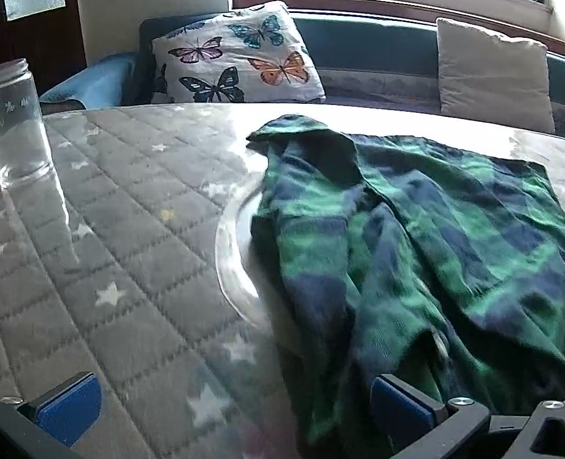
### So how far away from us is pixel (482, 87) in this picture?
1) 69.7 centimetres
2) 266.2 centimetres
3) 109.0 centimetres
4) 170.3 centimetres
4

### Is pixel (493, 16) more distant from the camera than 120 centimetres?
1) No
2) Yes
2

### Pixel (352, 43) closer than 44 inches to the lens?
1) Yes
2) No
2

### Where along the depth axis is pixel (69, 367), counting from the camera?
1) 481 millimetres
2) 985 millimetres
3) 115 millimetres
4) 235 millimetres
4

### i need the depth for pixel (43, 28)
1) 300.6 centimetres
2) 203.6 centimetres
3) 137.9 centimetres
2

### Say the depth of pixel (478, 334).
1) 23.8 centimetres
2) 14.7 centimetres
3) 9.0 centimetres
1

